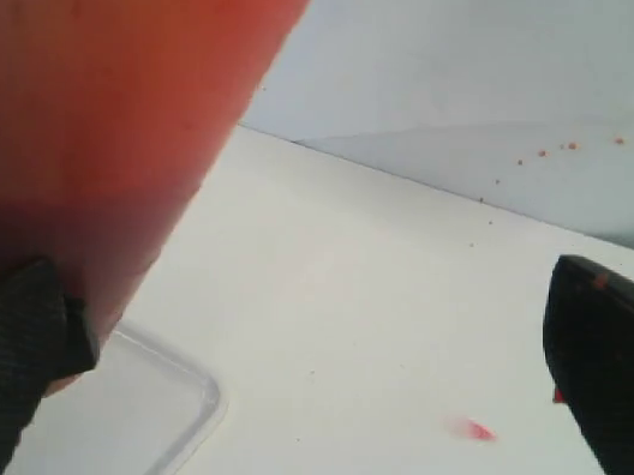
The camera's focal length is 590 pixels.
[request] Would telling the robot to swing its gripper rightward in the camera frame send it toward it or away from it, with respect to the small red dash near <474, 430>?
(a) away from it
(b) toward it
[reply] (b) toward it
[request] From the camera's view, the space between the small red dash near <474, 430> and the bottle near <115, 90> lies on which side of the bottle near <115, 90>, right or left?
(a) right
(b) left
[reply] (a) right
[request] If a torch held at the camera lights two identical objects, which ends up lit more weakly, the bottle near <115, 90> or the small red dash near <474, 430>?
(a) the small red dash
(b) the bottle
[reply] (a) the small red dash
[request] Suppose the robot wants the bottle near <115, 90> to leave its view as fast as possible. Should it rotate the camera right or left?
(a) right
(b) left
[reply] (a) right
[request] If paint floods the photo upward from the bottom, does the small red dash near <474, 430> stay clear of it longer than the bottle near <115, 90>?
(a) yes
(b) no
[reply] (b) no
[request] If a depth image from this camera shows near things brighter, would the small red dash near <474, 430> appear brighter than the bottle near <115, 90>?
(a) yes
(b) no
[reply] (b) no
